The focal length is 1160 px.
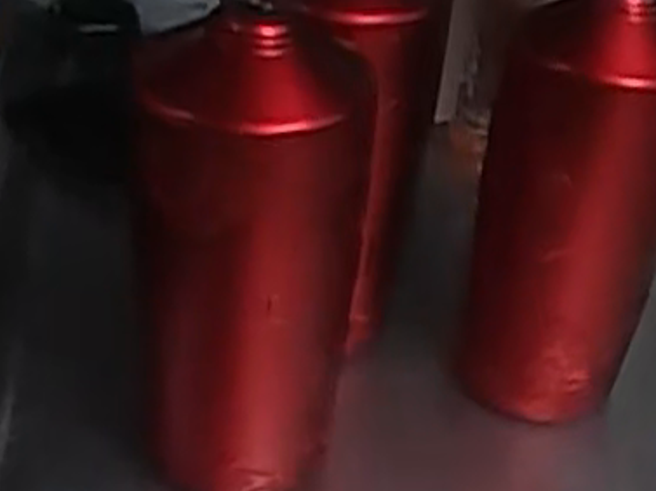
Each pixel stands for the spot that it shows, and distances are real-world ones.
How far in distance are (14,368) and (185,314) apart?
0.378 ft

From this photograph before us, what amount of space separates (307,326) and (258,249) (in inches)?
2.13

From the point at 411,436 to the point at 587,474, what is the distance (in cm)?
7.8

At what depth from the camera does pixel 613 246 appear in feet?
1.536

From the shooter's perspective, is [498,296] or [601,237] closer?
[601,237]

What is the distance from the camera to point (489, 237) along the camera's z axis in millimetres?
522

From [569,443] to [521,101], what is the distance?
0.506ft

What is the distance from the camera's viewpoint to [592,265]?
470mm

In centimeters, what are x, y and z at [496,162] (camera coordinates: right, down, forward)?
(7.4, -3.6, 50.8)

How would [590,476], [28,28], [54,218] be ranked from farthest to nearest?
1. [28,28]
2. [54,218]
3. [590,476]

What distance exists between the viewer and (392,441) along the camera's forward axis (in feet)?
1.652

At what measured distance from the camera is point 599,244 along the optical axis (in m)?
0.462

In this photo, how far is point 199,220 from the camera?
39.5cm

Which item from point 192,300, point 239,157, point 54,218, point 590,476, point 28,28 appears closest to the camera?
point 239,157

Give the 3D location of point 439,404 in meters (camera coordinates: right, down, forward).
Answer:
(0.050, 0.072, 0.523)

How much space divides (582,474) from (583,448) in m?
0.018

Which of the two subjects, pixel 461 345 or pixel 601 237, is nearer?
pixel 601 237

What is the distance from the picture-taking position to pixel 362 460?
494 mm

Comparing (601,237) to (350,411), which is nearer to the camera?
(601,237)

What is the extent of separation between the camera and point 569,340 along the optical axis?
494 mm

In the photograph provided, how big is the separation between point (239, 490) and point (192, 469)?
21mm

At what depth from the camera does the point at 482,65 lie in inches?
26.98

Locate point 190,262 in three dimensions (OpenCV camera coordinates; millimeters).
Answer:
(-48, 6, 414)
